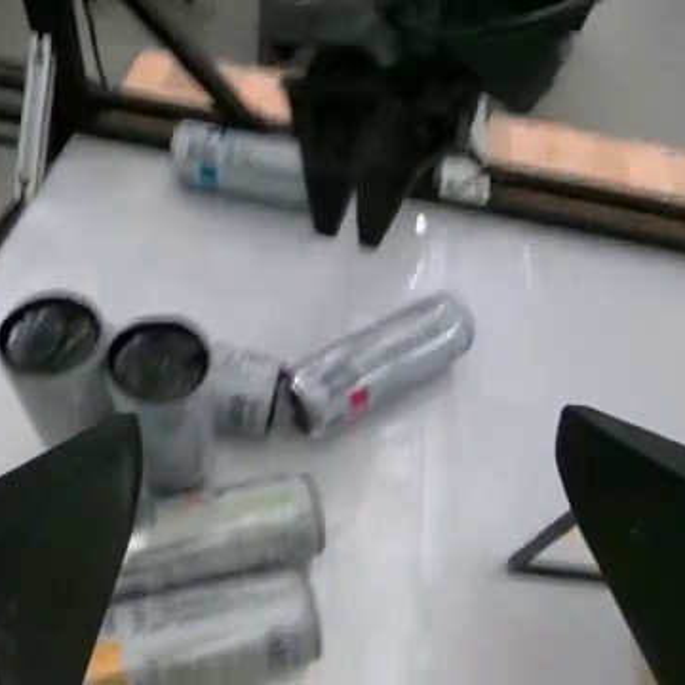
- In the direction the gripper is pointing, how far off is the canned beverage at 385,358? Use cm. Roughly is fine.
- Roughly 33 cm
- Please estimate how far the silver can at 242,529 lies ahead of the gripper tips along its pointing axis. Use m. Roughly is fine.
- Roughly 0.22 m
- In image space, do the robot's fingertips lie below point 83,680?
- No
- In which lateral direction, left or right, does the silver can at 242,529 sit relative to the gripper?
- Left
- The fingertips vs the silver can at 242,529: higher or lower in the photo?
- Higher
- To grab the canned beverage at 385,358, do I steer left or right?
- Right
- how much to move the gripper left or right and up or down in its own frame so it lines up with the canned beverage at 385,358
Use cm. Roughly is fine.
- Right by 6 cm / down by 12 cm
